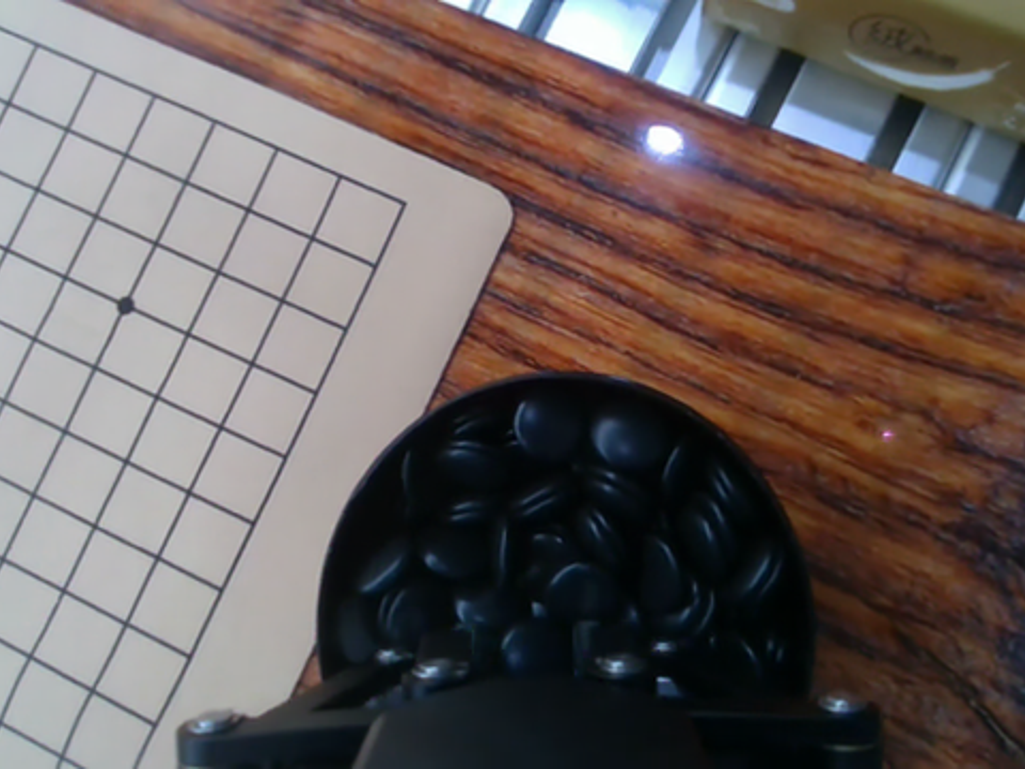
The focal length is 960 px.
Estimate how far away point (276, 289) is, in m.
0.32
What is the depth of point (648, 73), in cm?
31.5
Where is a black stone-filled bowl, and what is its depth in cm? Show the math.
Location: (562, 509)
Edges: (343, 518), (797, 543)
Apparent span = sqrt((797 - 343)^2 + (543 - 518)^2) = 455 px
True span ≈ 11.9 cm
Depth = focal length * true span / apparent span = 960 * 11.9 / 455 = 25.1 cm
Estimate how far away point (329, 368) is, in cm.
31.1
